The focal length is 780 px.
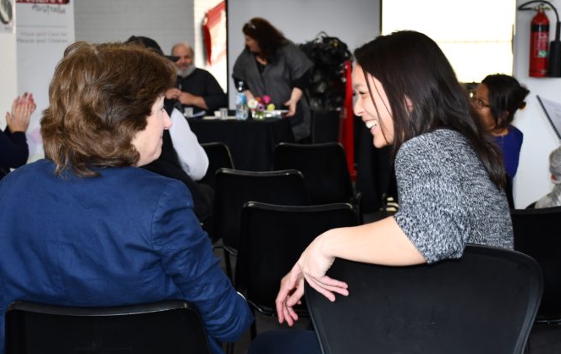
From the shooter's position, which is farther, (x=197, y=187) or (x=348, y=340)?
(x=197, y=187)

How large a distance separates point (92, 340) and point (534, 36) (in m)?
5.30

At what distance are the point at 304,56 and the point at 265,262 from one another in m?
4.17

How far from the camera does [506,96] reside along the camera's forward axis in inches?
147

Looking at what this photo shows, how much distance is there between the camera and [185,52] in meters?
6.76

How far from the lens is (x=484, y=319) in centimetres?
134

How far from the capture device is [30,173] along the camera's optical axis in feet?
4.88

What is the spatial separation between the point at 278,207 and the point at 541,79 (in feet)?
13.7

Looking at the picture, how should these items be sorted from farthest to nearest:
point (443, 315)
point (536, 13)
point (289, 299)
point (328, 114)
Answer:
point (328, 114)
point (536, 13)
point (289, 299)
point (443, 315)

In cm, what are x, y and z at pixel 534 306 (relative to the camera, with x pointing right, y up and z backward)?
(43, -22, -133)

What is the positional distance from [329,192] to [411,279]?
3.10 m

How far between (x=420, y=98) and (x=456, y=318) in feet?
1.49

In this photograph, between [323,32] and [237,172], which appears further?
[323,32]

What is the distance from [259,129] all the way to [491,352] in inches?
176

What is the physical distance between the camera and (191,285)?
146cm

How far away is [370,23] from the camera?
8.80 meters

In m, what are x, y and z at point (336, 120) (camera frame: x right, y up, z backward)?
(0.57, 0.57, -7.98)

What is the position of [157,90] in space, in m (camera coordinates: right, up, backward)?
(-0.24, 0.17, -1.53)

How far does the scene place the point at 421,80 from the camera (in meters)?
1.56

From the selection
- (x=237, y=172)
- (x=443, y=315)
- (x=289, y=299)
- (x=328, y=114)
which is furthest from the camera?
(x=328, y=114)

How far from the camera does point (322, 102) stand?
8.23 meters

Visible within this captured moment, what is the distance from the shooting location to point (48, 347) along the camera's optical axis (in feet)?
4.49

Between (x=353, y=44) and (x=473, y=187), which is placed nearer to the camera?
(x=473, y=187)
